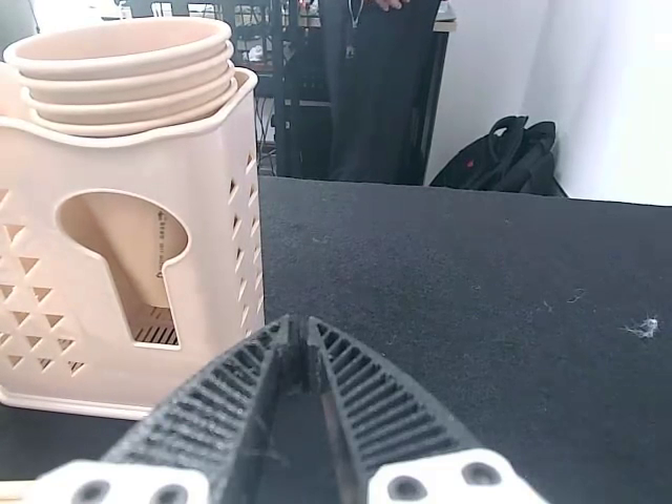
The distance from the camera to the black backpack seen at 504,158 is 143.7 centimeters.
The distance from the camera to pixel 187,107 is 16.5 centimeters.
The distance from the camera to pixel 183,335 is 21.3 centimeters.
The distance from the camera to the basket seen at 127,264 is 20.3 centimeters.
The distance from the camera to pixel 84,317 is 21.2 centimeters.
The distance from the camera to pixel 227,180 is 17.8 centimeters.
